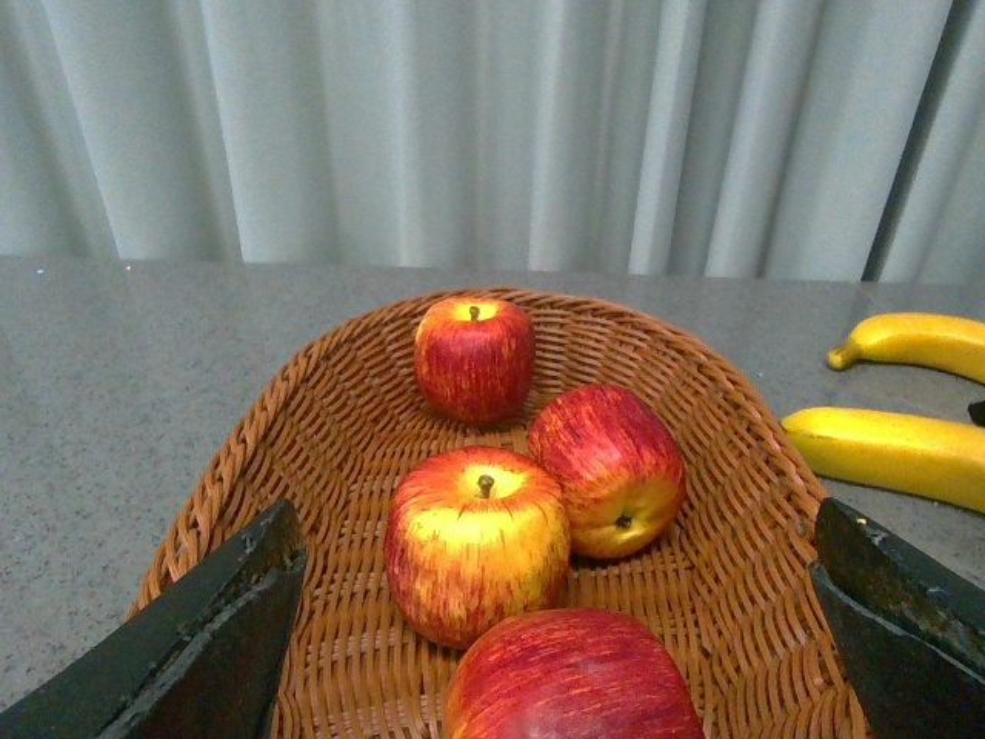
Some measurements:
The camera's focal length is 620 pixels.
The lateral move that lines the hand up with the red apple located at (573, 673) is 12 millimeters right.
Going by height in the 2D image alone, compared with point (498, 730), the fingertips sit higher.
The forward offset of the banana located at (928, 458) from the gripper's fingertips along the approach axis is 181 millimeters.
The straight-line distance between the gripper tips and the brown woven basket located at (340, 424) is 246 millimeters.
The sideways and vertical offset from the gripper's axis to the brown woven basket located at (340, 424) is 90 millimeters left and 117 millimeters down.
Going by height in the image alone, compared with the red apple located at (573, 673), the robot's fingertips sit higher.
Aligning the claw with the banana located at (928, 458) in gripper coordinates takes 223 millimeters right and 129 millimeters down.
